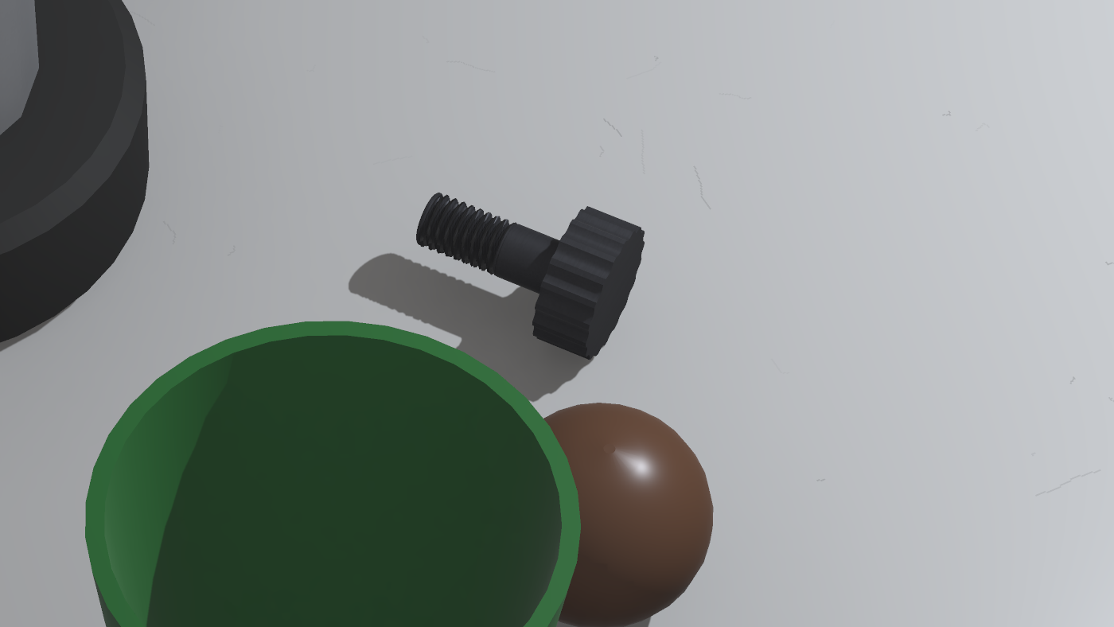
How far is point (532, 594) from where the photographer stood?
0.567 m

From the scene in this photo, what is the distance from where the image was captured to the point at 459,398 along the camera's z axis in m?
0.567

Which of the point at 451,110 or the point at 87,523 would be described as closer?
the point at 87,523

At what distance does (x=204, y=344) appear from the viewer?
70.4 cm

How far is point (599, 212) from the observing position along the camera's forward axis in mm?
701

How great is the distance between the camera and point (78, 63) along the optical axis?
702mm

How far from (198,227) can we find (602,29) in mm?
105

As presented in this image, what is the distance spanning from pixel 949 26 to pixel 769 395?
0.115m

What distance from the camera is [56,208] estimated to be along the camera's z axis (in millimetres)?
681

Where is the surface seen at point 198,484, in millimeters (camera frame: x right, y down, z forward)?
(-60, 29, 577)

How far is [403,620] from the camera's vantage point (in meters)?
0.612

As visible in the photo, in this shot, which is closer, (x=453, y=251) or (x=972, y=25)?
(x=453, y=251)

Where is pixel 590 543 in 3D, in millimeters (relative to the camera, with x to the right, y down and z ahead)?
(6, 42, 637)

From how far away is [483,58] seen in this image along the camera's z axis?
75.8 centimetres

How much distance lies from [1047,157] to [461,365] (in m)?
0.229

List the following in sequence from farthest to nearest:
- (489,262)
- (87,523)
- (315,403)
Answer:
(489,262) > (315,403) > (87,523)

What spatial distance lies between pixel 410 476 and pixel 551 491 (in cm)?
4.1
